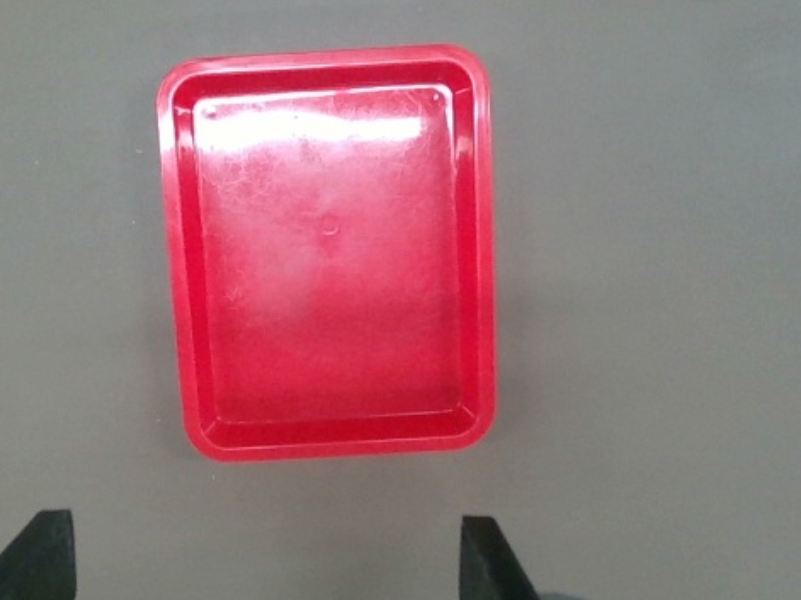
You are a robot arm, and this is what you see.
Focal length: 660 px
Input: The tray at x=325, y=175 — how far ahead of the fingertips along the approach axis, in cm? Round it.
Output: Looks like 41 cm.
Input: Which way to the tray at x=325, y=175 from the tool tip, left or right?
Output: Confirmed: right.
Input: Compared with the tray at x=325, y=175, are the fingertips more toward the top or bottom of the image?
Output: The fingertips are nearer the bottom of the image than the tray at x=325, y=175.
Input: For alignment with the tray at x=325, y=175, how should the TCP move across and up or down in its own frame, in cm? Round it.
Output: Shift 2 cm to the right and 11 cm up.
